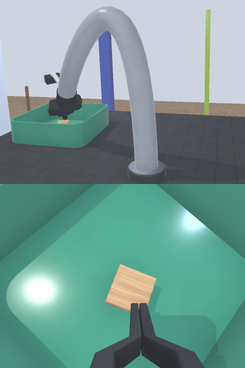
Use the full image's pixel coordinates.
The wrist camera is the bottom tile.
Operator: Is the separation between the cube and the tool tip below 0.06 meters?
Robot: Yep.
